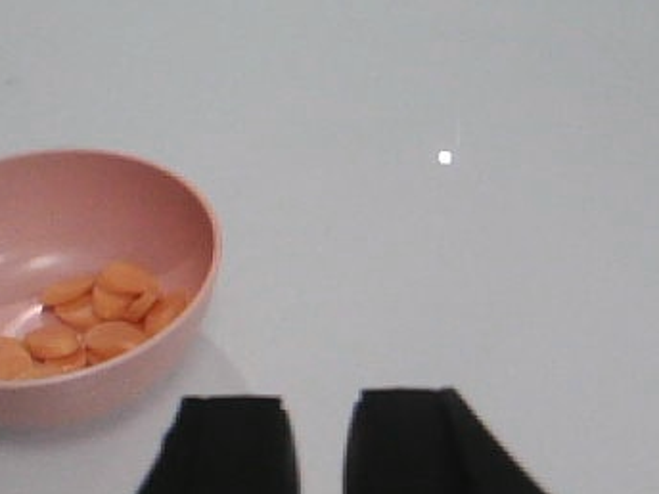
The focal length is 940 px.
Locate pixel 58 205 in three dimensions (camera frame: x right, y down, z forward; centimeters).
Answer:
(-11.9, -1.8, 41.1)

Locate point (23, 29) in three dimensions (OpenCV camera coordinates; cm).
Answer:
(-19.6, -14.0, 59.6)

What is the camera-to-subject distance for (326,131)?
1.719 ft

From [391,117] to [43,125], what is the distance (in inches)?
7.73

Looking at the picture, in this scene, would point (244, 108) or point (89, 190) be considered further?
point (244, 108)

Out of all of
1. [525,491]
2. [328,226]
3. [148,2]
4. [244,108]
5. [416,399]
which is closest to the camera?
[525,491]

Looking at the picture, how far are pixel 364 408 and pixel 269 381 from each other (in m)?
0.284

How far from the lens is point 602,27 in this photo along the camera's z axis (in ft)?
2.049

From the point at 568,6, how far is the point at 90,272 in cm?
39.5

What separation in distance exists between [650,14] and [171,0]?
0.325 m

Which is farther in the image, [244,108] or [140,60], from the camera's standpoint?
[140,60]

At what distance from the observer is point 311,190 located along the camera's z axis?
483mm

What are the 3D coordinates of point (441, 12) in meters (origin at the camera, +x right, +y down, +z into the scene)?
(0.076, -0.159, 0.635)

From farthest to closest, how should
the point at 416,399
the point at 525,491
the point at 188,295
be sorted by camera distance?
the point at 188,295 > the point at 416,399 > the point at 525,491

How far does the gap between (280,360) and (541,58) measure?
300mm

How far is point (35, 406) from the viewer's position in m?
0.320

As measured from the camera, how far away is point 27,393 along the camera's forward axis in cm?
31.1

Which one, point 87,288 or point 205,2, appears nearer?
point 87,288

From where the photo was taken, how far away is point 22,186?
403 mm

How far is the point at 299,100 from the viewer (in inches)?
21.51

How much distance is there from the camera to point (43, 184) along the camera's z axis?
0.406 meters

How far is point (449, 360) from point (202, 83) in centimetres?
24.8

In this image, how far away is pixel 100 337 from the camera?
0.373 m
